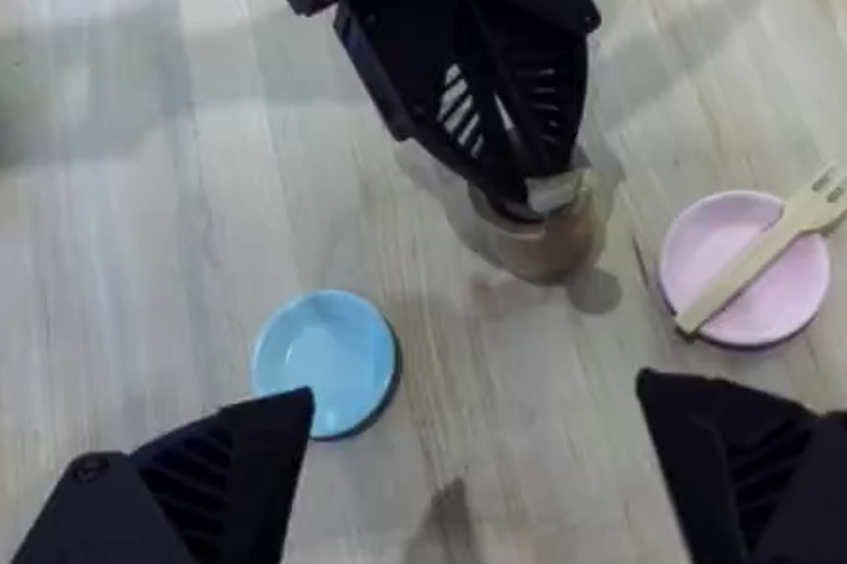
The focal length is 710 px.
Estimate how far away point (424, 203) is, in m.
0.398
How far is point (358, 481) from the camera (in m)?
0.363
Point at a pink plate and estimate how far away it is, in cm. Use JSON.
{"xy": [718, 226], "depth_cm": 35.9}
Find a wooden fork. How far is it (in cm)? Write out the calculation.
Position in the image: (820, 205)
Endpoints: (677, 324), (845, 185)
Apparent size = sqrt((845 - 677)**2 + (324 - 185)**2) = 218 px
Physical size ~ 10.6 cm
Distance from the camera = focal length * physical size / apparent size = 710 * 10.6 / 218 = 34.5 cm
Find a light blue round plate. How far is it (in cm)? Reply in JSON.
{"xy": [327, 346], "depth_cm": 38.1}
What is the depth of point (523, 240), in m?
0.323
